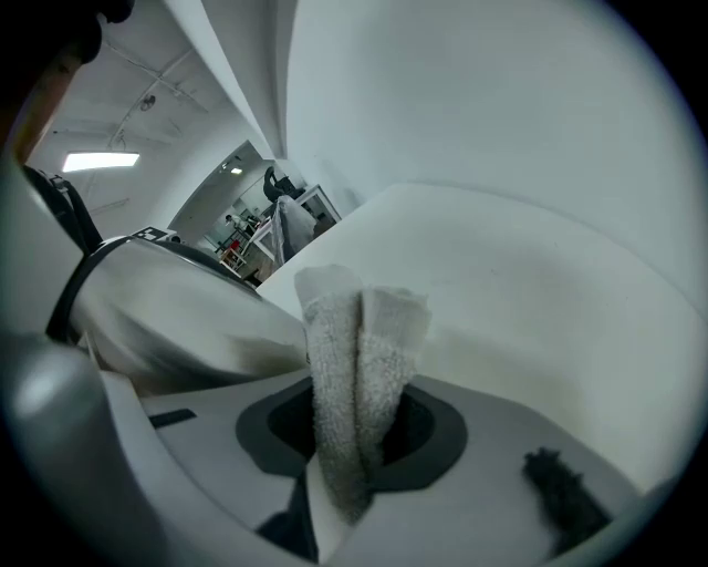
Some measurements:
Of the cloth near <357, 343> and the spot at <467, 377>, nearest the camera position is the cloth near <357, 343>.
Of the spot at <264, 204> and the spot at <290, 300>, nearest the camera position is the spot at <290, 300>.
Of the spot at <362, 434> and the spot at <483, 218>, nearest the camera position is the spot at <362, 434>.
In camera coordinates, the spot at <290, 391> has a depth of 2.6 inches.
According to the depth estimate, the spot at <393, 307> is 3.0 inches from the camera.
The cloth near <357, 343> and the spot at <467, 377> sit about 3.9 inches from each other.
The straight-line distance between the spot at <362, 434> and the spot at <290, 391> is 1.6 inches.
